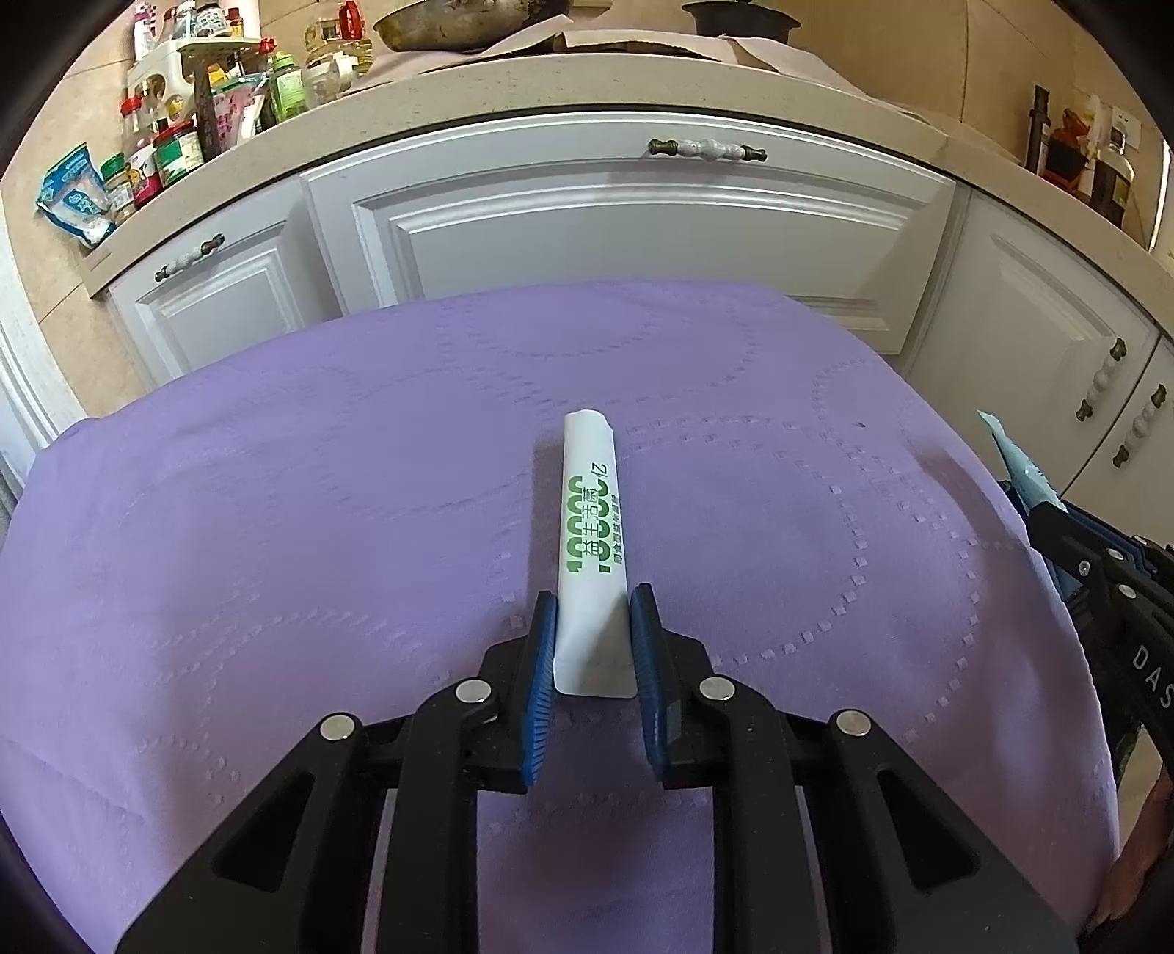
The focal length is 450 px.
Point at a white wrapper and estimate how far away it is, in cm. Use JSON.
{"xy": [593, 643], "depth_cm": 11.1}
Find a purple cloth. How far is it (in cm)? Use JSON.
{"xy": [312, 528], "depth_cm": 14.8}
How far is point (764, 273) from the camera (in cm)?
45.9
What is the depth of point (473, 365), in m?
0.205
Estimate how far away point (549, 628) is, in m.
0.106
